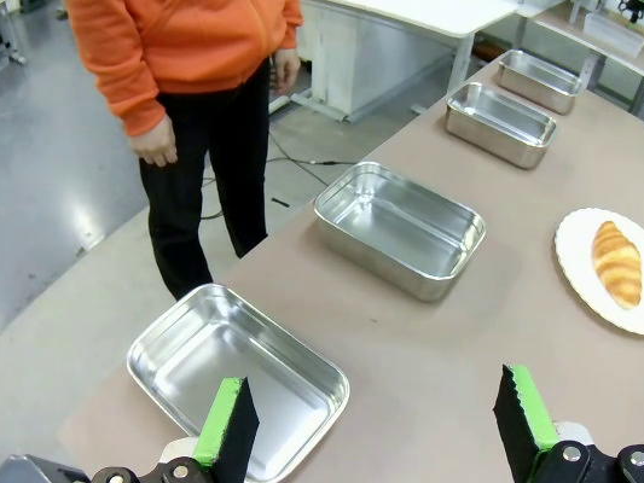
[INFO] more distant: the spot at column 4, row 263 or the bread near column 618, row 262: The spot at column 4, row 263.
[INFO] measured distance the spot at column 389, row 129 to the bread near column 618, row 262: 1.8 m.
[INFO] the spot at column 539, row 452 range from camera: 0.1 m.
[INFO] extra camera distance the spot at column 63, row 126 compared to the spot at column 75, row 342: 0.8 m.
[INFO] farthest of the spot at column 591, row 31 and the spot at column 389, row 129: The spot at column 389, row 129.
[INFO] the spot at column 28, row 260 depth estimate: 1.5 m.
